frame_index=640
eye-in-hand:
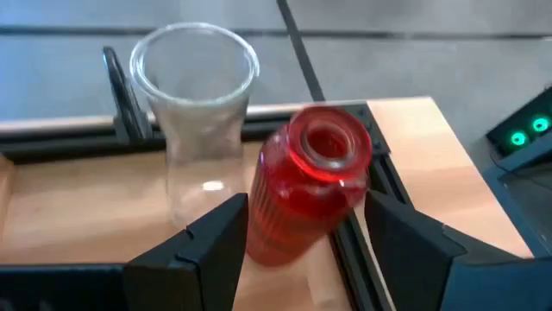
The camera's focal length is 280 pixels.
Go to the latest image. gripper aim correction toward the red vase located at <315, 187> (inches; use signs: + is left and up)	[-0.1, 0.3]
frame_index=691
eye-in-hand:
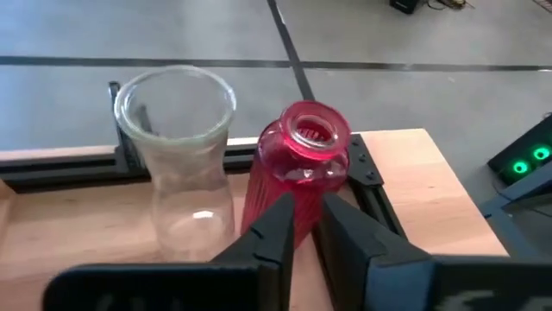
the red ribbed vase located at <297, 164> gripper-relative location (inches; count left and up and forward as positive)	[0.1, 0.2, 1.1]
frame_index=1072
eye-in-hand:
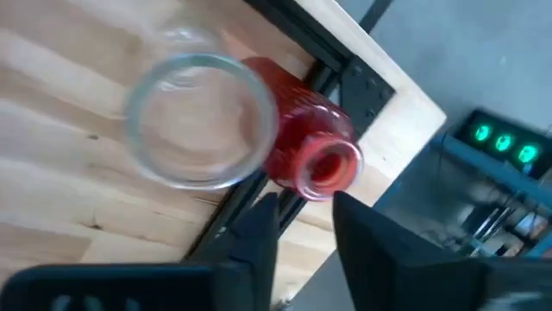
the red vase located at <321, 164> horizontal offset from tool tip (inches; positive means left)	-0.3
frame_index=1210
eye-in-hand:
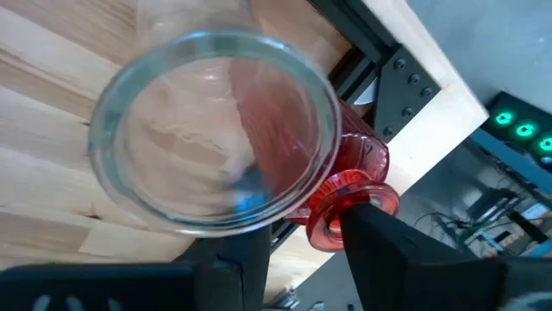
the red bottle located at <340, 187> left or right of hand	right
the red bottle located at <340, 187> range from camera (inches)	4.0
